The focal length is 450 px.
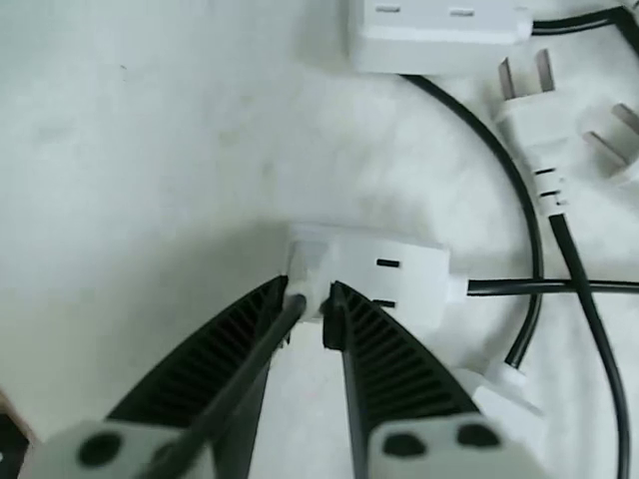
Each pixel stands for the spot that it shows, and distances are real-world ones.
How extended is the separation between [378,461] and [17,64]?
0.562ft

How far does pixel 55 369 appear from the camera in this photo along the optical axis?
155 millimetres

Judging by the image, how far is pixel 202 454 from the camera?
0.07 metres

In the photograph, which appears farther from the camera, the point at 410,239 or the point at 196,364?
the point at 410,239

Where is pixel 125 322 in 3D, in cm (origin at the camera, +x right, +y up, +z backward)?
(-6.4, -3.1, -15.4)

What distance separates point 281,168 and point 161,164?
0.04 meters

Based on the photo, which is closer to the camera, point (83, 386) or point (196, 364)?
point (196, 364)

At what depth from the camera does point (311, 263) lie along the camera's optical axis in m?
0.13

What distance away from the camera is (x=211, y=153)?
155 millimetres

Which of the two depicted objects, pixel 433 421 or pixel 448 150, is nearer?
pixel 433 421

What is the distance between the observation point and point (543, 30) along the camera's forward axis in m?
0.15

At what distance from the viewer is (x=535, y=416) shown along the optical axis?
14.1 cm

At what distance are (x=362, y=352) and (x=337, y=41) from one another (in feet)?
0.35

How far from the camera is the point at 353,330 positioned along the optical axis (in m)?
0.11

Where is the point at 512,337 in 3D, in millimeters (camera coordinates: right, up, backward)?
(67, -35, -153)

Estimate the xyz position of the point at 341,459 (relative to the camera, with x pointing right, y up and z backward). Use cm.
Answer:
(0.9, -7.6, -15.2)

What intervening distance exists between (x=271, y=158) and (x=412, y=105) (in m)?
0.05

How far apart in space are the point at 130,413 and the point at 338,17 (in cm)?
13.8

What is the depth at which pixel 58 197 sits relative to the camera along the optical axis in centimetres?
15.6

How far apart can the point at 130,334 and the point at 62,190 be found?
2.16 inches

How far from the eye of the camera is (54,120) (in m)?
0.16
